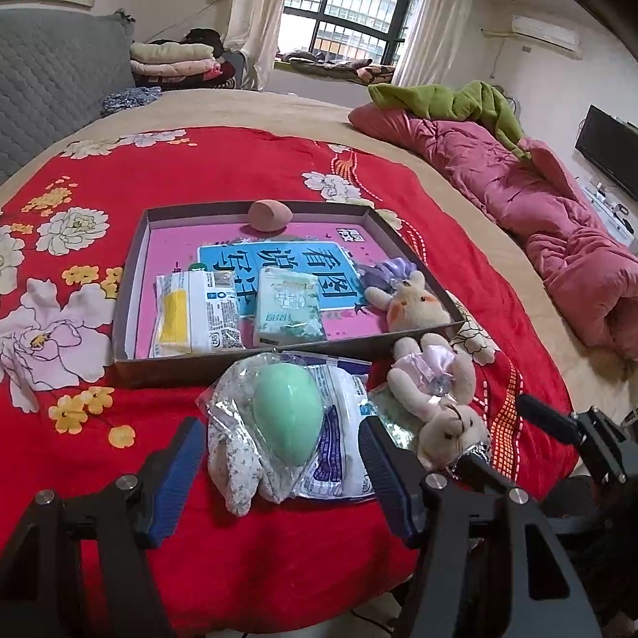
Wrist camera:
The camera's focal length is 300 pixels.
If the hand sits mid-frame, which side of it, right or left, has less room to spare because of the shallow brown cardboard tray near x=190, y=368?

Left

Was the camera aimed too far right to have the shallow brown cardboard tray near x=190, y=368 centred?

Yes

